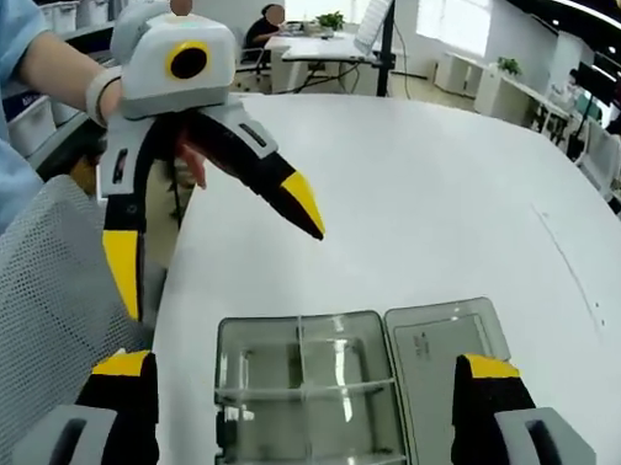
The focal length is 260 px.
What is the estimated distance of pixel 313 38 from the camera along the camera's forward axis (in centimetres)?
216.2

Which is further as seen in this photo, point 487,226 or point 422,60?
point 422,60

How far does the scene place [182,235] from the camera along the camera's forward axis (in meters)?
0.282

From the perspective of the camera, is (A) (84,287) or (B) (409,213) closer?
(A) (84,287)

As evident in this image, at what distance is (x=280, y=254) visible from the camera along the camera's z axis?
0.880 feet

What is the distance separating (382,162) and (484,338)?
11.85 inches

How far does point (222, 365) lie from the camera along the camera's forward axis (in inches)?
5.93

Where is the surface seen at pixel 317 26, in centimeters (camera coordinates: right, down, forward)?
(9.1, -245.3, 237.7)

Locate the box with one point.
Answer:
[267,432]

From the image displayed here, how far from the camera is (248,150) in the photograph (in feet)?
0.566

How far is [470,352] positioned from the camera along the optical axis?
170mm

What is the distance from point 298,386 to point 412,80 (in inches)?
193.39

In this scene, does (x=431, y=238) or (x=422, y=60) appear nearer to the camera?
(x=431, y=238)

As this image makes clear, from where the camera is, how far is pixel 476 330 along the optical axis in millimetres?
182

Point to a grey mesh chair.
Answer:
[35, 299]

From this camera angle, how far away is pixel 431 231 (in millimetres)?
295

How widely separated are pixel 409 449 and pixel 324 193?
11.61 inches

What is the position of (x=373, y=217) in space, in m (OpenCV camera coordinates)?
(0.077, -0.019, 0.309)

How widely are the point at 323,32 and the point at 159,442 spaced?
3326 millimetres
